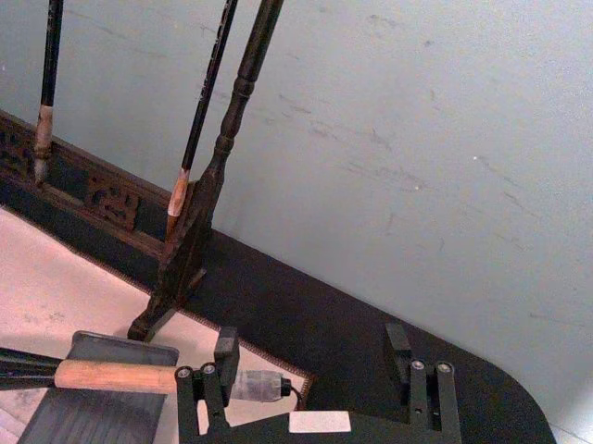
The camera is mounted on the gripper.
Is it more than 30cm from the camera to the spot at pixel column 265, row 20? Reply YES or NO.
NO
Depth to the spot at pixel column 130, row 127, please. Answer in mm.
463mm
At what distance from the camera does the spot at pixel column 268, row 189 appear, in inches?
17.3in
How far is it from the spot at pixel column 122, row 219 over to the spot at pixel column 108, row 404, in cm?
15.4cm
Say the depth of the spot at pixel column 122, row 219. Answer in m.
0.300m
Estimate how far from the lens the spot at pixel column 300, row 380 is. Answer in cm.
30.2cm
